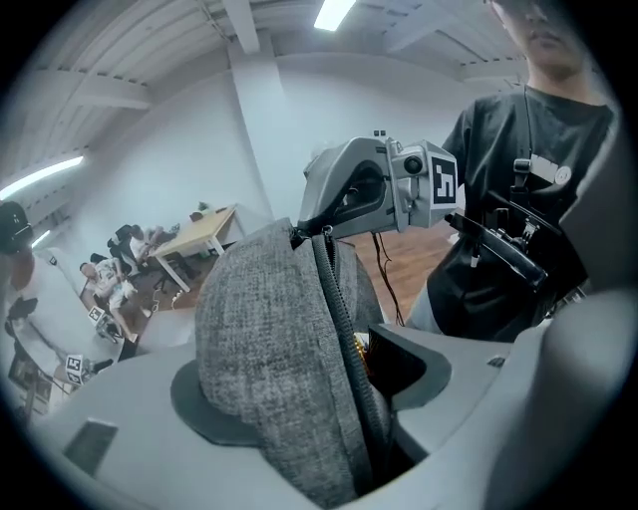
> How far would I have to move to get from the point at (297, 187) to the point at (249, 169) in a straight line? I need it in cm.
78.7 centimetres
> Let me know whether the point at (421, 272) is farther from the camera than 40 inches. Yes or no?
yes
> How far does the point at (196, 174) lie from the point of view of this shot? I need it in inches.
68.7 inches
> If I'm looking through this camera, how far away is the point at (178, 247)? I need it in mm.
1353 millimetres
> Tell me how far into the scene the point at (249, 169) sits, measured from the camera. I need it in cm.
199.1 centimetres
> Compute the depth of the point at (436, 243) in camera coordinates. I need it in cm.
201.5 centimetres
